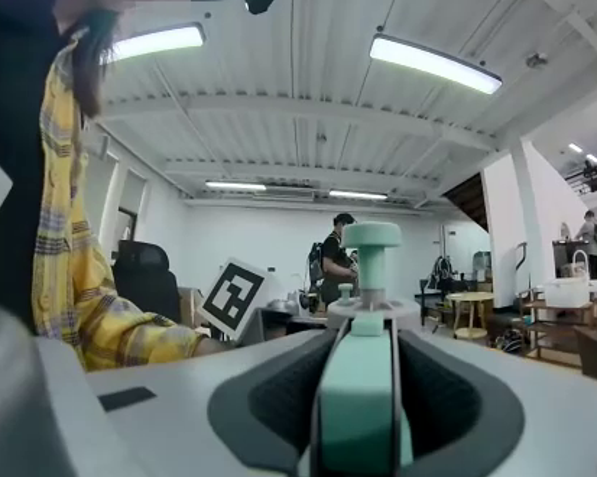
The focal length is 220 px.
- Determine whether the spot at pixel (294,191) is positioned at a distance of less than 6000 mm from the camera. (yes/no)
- yes
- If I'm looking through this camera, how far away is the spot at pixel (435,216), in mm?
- 4411 mm
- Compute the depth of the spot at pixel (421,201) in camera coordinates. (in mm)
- 3952 mm
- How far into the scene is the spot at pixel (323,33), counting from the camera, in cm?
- 139.0 cm
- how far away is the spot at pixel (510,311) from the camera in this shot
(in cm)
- 213.8 cm
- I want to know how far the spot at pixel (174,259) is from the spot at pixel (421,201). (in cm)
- 570.3 cm
